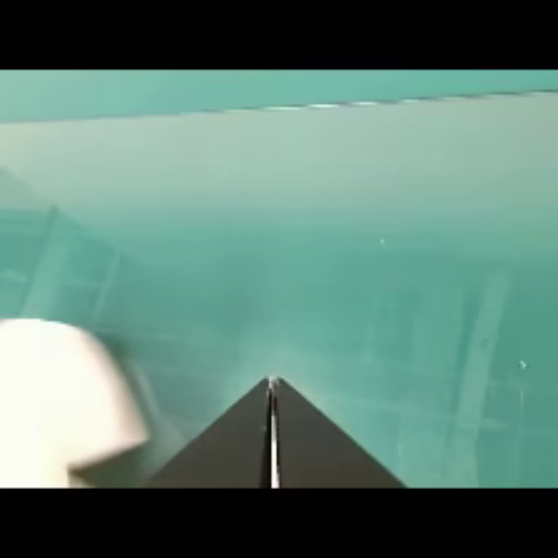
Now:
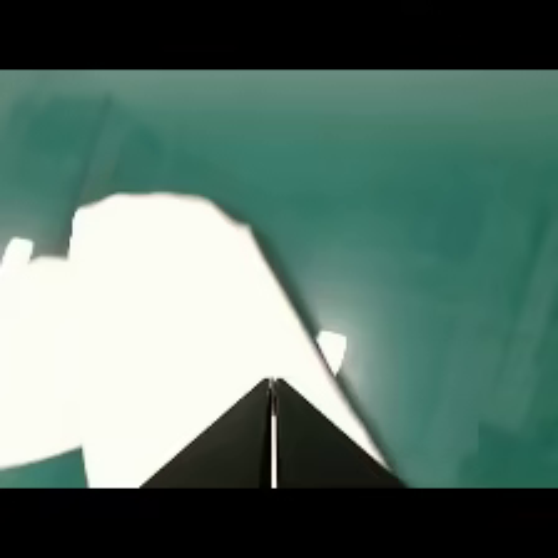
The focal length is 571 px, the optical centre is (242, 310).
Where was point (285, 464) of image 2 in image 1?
on the gripper
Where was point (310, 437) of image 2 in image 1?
on the gripper
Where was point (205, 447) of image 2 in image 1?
on the gripper
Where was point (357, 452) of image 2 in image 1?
on the gripper
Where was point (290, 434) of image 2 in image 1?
on the gripper
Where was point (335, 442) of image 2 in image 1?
on the gripper
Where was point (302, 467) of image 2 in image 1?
on the gripper
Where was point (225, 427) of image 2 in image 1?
on the gripper
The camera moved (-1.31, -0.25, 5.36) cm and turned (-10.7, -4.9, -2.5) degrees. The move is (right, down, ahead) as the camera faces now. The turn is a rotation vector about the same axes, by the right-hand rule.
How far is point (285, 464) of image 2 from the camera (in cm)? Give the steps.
In image 1: it moves with the camera, so can't triangulate
Estimated depth ~ 12.2 cm
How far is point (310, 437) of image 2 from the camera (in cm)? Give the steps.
In image 1: it moves with the camera, so can't triangulate
Estimated depth ~ 12.7 cm
